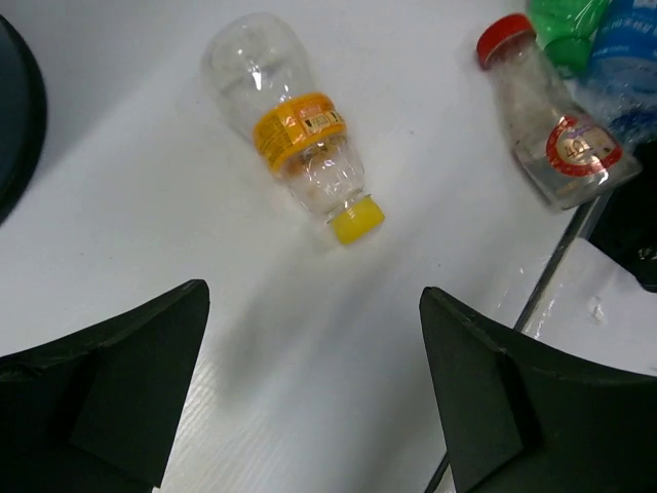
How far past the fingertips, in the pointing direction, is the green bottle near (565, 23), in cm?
25.8 centimeters.
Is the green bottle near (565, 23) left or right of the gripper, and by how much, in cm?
Right: 19.1 centimeters.
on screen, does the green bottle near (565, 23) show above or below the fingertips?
Above.
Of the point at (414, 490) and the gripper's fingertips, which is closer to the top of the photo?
The gripper's fingertips.
